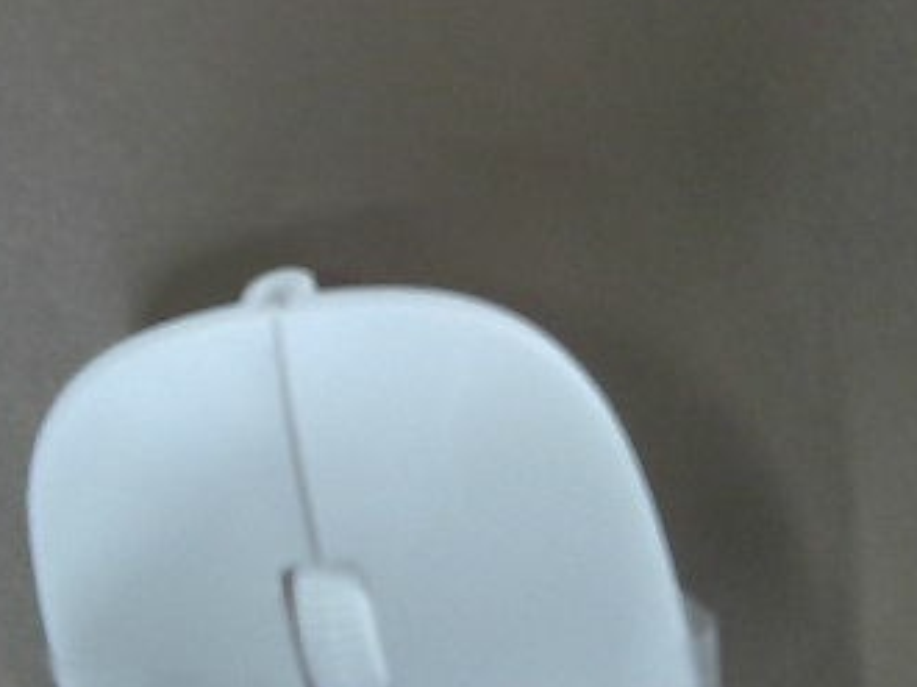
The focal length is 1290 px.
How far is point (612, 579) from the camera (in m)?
0.135
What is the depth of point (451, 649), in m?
0.137
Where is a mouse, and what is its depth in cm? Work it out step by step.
Position in the image: (379, 660)
Endpoints: (37, 588), (679, 588)
Span in the image = 679 - 37 = 642 px
Actual span ~ 6.8 cm
Depth = focal length * actual span / span in the image = 1290 * 6.8 / 642 = 13.7 cm
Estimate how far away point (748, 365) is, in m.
0.131
